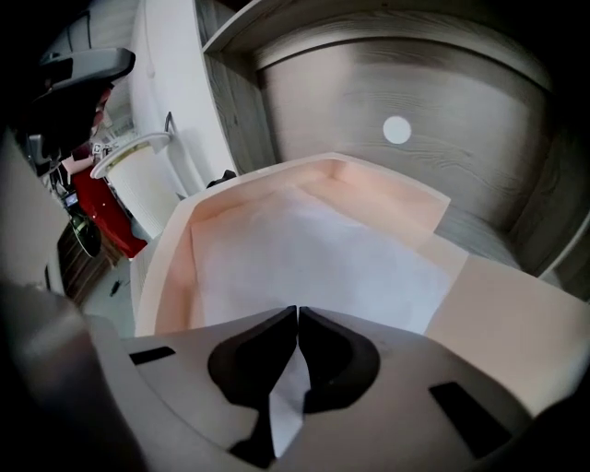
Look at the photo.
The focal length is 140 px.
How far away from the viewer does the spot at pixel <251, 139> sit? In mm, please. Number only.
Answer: 296
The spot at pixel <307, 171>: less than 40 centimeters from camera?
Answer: Yes.
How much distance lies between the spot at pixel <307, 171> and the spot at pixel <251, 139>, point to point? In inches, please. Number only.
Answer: 7.7
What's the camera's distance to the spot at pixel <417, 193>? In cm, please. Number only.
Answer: 13.3
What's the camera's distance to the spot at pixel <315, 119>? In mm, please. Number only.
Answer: 243
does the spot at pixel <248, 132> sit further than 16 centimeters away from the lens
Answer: Yes.
